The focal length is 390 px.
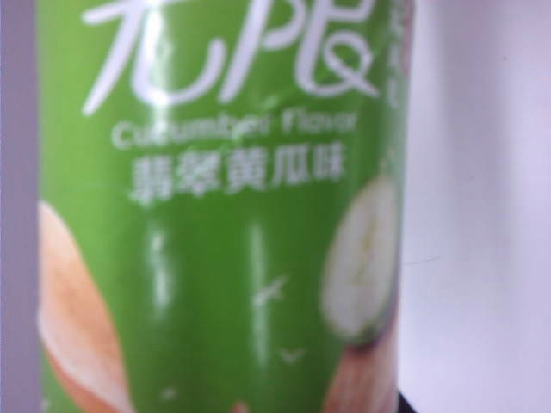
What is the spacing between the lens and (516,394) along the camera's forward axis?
0.734ft

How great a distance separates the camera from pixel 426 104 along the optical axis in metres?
0.251

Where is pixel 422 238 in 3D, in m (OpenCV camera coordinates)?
(0.090, 0.020, 0.253)

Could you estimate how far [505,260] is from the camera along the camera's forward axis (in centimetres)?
22.7

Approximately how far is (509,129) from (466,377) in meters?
0.150

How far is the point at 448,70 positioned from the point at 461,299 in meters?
0.142

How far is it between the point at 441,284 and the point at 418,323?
0.031m

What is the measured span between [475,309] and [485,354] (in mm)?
26

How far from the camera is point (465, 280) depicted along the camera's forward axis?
0.239 m

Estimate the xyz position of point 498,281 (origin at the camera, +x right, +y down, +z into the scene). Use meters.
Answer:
(0.125, 0.043, 0.229)

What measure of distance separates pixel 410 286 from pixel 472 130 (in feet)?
0.344

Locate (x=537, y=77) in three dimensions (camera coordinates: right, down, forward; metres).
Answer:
(0.141, -0.072, 0.217)

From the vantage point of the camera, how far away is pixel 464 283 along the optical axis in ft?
0.785

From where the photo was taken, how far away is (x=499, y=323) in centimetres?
22.9

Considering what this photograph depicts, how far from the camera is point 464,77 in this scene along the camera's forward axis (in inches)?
9.39

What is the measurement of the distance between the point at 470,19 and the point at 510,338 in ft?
0.623

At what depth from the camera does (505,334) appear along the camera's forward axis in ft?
0.745

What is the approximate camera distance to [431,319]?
9.85 inches
